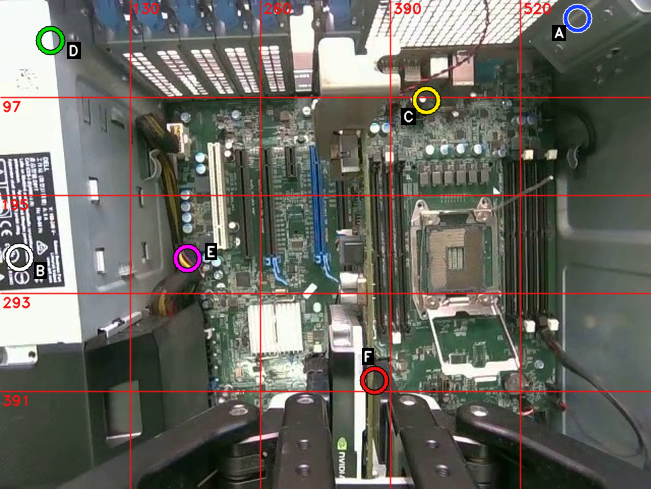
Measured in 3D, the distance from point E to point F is 21.5 cm.
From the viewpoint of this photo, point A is 24.4 cm away.
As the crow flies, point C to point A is 11.7 cm.
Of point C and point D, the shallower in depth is point D.
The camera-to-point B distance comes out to 19.1 cm.
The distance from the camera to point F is 12.9 cm.
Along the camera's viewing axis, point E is 30.4 cm out.
